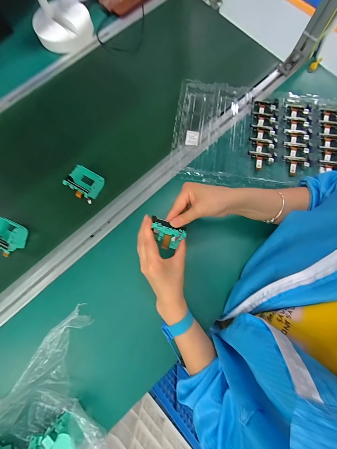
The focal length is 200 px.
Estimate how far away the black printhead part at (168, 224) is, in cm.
35.5
